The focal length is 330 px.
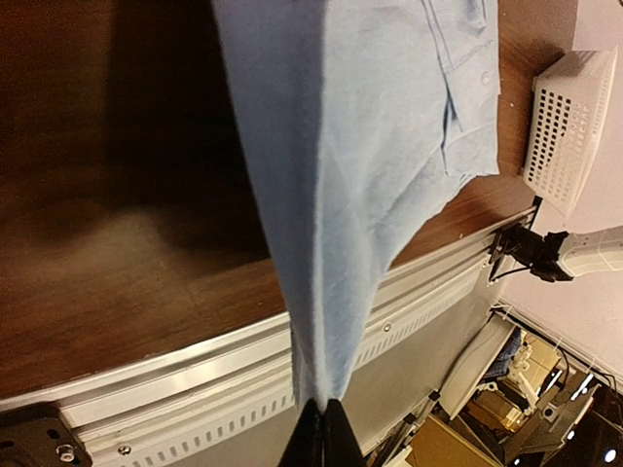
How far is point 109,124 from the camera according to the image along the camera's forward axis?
104mm

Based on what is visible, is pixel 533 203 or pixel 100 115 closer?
pixel 100 115

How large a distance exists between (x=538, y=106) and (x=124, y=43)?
49.6 cm

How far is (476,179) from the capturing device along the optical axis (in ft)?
1.14

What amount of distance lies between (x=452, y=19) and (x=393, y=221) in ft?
0.52

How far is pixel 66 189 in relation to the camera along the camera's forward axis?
0.10 metres

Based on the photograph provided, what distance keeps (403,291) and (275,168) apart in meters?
0.25

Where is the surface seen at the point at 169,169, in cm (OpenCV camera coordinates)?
(-6.5, -3.2, 13.0)

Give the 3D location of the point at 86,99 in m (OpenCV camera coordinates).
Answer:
(-0.088, -0.054, 0.093)

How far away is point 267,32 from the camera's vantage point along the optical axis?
11.5 cm

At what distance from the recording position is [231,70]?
0.397ft

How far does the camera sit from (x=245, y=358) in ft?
0.72

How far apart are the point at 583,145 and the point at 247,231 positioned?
444 mm

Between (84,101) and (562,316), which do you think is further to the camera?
(562,316)

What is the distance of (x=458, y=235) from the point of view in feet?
1.27

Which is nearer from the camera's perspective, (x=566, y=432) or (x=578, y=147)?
(x=578, y=147)

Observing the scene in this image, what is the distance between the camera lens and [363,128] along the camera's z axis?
18.0cm

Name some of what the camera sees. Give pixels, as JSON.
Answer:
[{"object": "white plastic mesh basket", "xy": [569, 117]}]
